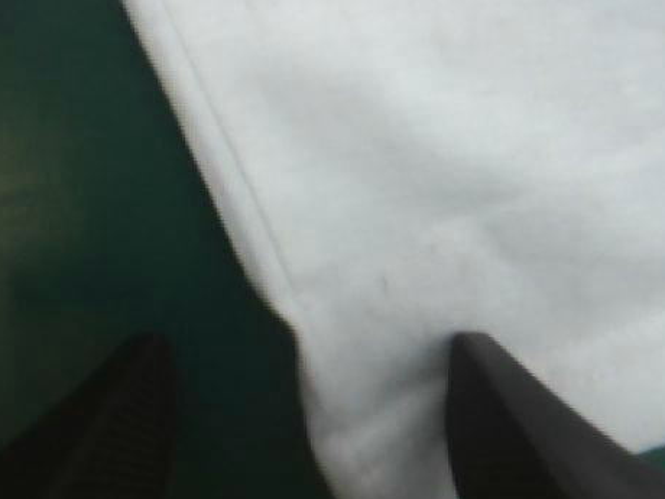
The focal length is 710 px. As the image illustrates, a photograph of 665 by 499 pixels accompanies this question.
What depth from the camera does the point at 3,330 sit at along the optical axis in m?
0.119

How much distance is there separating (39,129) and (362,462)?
2.99 inches

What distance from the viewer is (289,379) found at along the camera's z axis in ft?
0.412

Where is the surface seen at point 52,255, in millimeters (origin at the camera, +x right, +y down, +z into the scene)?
(-45, 1, 114)

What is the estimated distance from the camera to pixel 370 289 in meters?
0.119

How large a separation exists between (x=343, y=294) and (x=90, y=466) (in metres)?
0.050

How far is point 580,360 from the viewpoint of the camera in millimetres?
127

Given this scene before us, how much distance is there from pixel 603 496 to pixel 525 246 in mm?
51

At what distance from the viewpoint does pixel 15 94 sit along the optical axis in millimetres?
105

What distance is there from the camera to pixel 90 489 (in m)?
0.081

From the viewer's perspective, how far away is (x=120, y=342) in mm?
121

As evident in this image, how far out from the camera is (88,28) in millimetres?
102

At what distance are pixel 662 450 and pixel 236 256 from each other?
3.32 inches

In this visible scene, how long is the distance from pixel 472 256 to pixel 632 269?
0.087 ft

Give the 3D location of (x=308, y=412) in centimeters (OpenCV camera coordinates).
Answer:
(-0.4, 2.8, 12.4)

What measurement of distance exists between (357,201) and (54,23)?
0.053 meters

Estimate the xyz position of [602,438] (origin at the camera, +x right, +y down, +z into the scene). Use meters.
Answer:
(0.031, 0.022, 0.087)

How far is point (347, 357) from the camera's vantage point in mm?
120
